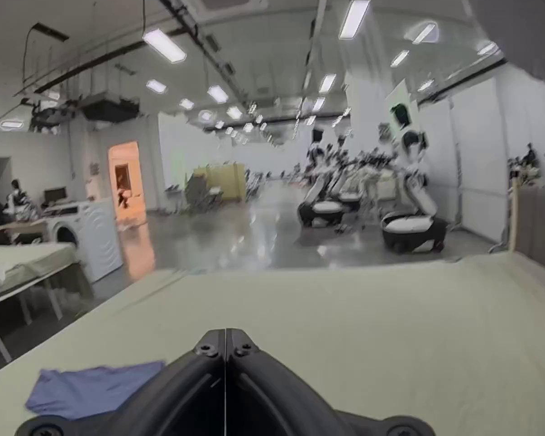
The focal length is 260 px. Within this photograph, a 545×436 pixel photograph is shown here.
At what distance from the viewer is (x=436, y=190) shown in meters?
3.58

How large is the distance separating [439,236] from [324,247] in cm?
132.8

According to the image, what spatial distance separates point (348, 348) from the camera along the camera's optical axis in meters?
0.60

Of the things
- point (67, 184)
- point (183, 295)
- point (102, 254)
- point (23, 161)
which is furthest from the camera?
point (67, 184)

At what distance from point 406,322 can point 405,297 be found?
0.522 ft

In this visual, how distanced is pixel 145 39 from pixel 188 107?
15.303ft

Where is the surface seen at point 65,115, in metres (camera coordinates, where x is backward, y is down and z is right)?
(-5.325, -3.056, -5.791)

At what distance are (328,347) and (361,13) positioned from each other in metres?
4.61

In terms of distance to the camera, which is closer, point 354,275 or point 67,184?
point 354,275

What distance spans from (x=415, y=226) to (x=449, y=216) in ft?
4.78

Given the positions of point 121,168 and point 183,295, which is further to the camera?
point 121,168

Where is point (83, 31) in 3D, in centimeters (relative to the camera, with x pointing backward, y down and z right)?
(-378.7, -448.1, -415.2)

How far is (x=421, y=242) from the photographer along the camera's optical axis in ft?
7.84

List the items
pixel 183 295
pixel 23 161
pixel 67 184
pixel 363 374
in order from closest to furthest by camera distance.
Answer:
pixel 363 374 < pixel 183 295 < pixel 23 161 < pixel 67 184

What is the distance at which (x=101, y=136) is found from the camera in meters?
6.49

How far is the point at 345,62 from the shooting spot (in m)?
5.38

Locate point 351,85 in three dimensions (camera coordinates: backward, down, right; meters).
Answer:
(-5.491, -3.097, 1.981)

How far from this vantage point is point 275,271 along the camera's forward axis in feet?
3.82

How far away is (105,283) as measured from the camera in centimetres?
217.1

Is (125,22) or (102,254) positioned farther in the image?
(125,22)

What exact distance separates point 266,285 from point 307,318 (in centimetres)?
29.8

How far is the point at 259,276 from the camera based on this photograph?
1.12 m

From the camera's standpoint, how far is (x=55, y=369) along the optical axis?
442 millimetres
